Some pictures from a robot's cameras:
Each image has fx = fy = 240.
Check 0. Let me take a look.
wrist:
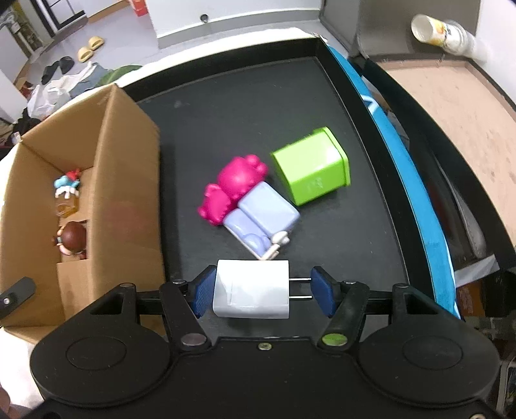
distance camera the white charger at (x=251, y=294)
approximately 12.8 cm
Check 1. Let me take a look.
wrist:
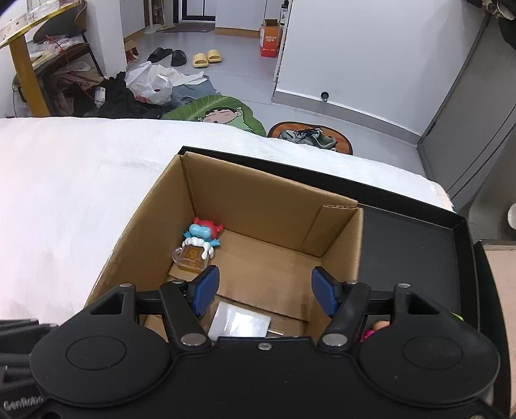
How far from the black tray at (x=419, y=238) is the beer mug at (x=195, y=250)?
approximately 28.5 cm
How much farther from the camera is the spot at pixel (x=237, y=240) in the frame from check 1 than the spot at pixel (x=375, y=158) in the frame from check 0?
3.6 cm
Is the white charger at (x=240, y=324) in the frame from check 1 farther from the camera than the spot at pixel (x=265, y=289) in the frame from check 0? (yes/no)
yes
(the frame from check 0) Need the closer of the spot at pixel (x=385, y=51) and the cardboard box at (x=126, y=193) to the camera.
the cardboard box at (x=126, y=193)
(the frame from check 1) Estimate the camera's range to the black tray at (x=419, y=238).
approximately 28.2 cm
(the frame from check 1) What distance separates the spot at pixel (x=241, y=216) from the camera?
approximately 23.5 cm
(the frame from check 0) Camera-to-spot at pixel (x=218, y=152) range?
approximately 23.7 cm
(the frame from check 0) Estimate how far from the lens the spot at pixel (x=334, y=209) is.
approximately 21.6 cm
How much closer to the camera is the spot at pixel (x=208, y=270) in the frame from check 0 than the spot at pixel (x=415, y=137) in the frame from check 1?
107.6 cm
